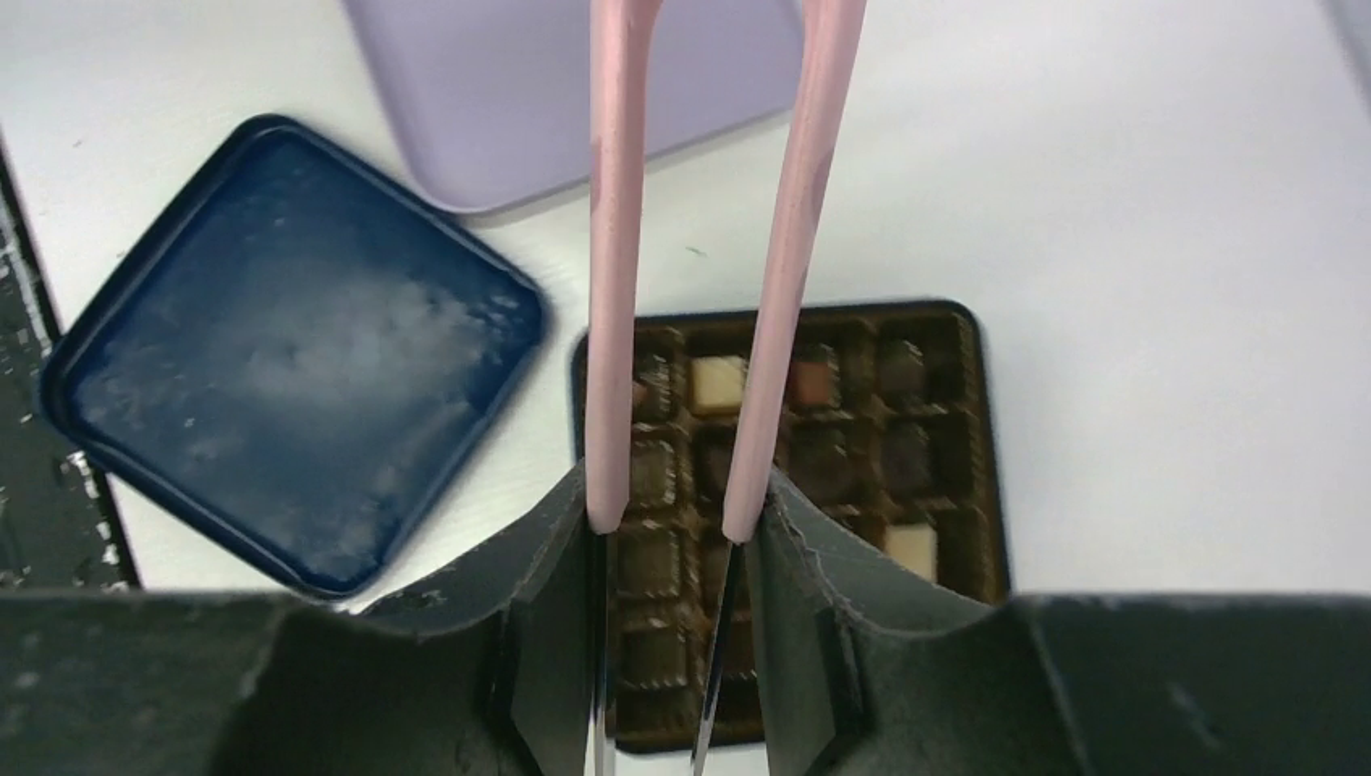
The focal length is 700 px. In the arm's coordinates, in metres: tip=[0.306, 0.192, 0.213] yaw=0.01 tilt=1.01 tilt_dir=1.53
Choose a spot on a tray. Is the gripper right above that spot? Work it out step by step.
Tray: at (883, 445)
Going straight down, the gripper lands at: (647, 473)
Offset right in the image ≈ 0.108 m
Offset up in the image ≈ 0.013 m
Image right, in the arm's axes = (cos(yaw), sin(yaw)) = (cos(0.01), sin(0.01)) = (1.000, 0.010)
Image up, in the arm's axes = (-sin(yaw), cos(yaw)) = (-0.010, 1.000)
Move = offset right * image right + offset up * image up = 0.108 * (1.000, 0.010) + 0.013 * (-0.010, 1.000) = (0.108, 0.014) m
Target = tip + move = (0.306, 0.192) + (0.108, 0.014) = (0.414, 0.206) m
Distance to move = sqrt(0.108^2 + 0.014^2) = 0.109 m
Lined up (within 0.02 m)? 0.109 >= 0.02, so no
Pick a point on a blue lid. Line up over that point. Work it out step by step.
Blue lid: at (293, 356)
Going straight down, the gripper lands at: (647, 473)
Offset right in the image ≈ -0.173 m
Offset up in the image ≈ 0.056 m
Image right, in the arm's axes = (cos(yaw), sin(yaw)) = (cos(0.01), sin(0.01)) = (1.000, 0.010)
Image up, in the arm's axes = (-sin(yaw), cos(yaw)) = (-0.010, 1.000)
Move = offset right * image right + offset up * image up = -0.173 * (1.000, 0.010) + 0.056 * (-0.010, 1.000) = (-0.174, 0.054) m
Target = tip + move = (0.306, 0.192) + (-0.174, 0.054) = (0.132, 0.246) m
Distance to move = sqrt((-0.174)^2 + 0.054^2) = 0.182 m
Lined up already (within 0.02 m)? 0.182 >= 0.02, so no
